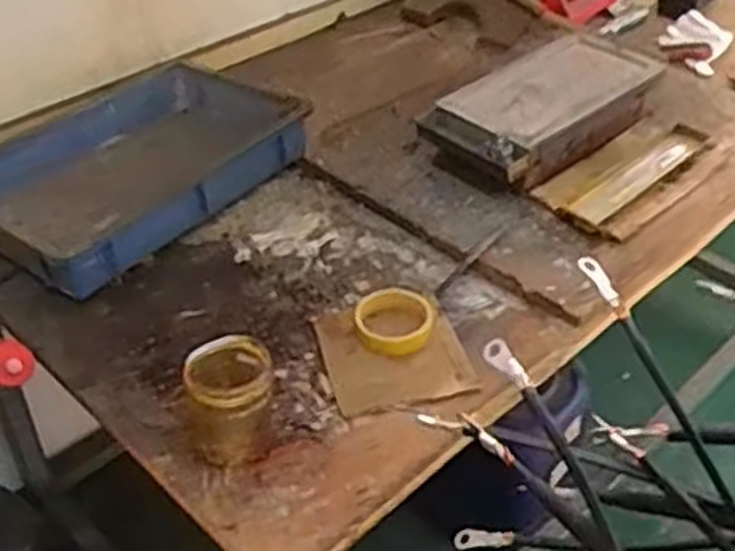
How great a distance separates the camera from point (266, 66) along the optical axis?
164.8cm

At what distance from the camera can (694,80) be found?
156.9 centimetres

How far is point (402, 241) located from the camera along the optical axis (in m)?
1.22

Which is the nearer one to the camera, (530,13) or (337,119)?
(337,119)

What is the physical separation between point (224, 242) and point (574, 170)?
1.693ft

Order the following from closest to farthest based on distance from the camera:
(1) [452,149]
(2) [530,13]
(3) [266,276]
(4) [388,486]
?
(4) [388,486]
(3) [266,276]
(1) [452,149]
(2) [530,13]

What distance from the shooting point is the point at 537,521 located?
67.22 inches

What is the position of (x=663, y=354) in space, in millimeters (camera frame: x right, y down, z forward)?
(708, 190, 2146)

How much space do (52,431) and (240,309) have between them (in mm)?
796

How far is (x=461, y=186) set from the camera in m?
1.28

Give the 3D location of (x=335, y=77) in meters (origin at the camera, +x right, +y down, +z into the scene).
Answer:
(-0.056, -0.345, 1.562)

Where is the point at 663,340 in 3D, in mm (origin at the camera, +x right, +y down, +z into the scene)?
(707, 155, 2141)

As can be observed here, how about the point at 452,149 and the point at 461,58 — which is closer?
the point at 452,149

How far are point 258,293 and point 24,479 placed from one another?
34.93 inches

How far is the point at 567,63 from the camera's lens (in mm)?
1391

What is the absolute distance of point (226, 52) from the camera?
159.2 cm

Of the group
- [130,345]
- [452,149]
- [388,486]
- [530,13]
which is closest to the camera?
[388,486]

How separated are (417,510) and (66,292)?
882mm

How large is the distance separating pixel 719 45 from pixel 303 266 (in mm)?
994

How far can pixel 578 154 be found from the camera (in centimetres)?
130.8

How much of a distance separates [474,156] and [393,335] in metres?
0.35

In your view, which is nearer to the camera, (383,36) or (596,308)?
(596,308)

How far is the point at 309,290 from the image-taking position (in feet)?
3.75
